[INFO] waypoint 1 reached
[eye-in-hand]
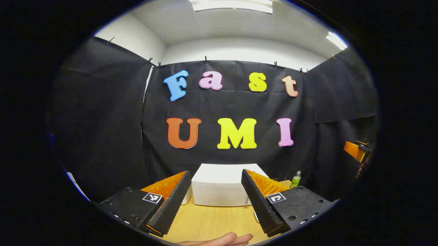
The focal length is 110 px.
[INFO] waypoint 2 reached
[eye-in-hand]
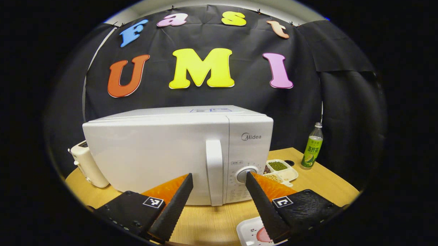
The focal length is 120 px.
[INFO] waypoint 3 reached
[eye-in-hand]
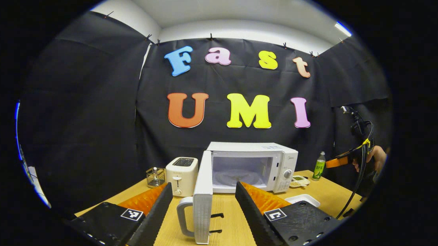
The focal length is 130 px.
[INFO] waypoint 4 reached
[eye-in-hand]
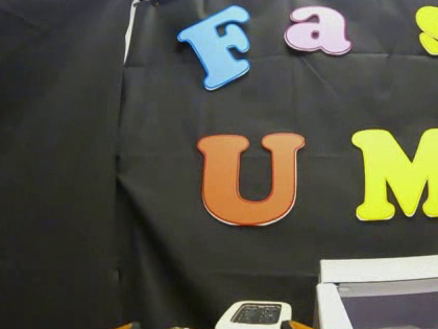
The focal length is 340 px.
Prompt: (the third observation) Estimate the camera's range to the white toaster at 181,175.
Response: 42.8 cm

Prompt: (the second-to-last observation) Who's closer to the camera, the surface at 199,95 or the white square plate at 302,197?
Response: the white square plate at 302,197

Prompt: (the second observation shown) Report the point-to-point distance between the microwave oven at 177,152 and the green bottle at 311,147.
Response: 40.7 cm

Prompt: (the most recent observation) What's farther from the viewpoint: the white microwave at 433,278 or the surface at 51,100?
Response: the surface at 51,100

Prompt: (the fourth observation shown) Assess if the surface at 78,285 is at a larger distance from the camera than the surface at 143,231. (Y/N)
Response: N

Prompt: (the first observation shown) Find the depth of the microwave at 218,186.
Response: 44.4 cm

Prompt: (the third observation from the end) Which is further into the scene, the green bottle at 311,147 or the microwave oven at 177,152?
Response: the green bottle

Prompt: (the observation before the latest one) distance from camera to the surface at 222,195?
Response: 47.9 cm

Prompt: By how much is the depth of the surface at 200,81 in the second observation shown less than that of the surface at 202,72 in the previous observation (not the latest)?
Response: 39.1 cm

